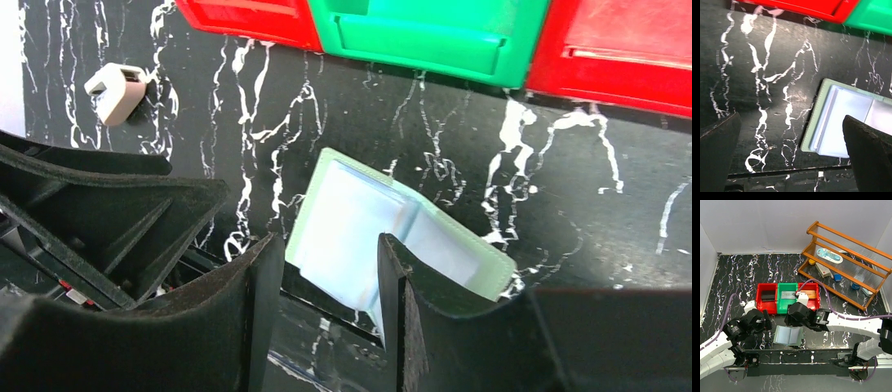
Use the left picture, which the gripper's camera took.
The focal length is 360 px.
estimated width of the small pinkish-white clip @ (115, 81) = 5.3 cm
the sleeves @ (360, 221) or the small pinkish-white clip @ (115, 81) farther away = the small pinkish-white clip
